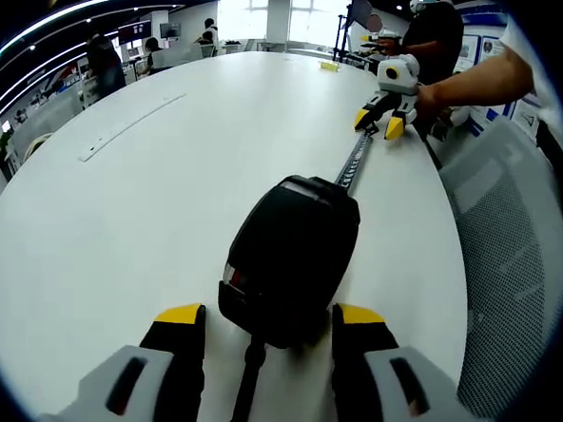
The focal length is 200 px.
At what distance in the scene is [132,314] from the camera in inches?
4.01

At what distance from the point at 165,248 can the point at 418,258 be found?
230 millimetres

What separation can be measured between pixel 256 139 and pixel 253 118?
0.241 ft

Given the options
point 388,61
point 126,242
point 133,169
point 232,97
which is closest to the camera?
point 126,242

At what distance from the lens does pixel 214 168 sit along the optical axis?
8.27 inches

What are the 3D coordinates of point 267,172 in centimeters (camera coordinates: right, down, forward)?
(-1.5, -4.2, 21.3)

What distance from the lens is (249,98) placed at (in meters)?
0.38

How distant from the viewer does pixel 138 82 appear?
0.63 m

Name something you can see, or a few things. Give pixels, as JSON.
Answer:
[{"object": "grey mesh chair", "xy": [514, 259]}]

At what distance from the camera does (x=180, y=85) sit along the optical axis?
1.557 ft

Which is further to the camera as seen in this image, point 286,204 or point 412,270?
point 412,270

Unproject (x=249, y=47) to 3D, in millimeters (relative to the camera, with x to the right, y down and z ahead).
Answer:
(-797, -4223, 3865)

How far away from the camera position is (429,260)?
0.16m

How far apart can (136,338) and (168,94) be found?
55.3cm

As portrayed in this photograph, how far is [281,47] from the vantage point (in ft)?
12.51

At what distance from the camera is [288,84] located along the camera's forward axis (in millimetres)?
497

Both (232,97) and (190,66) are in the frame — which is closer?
(232,97)

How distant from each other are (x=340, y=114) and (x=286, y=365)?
1.358 ft
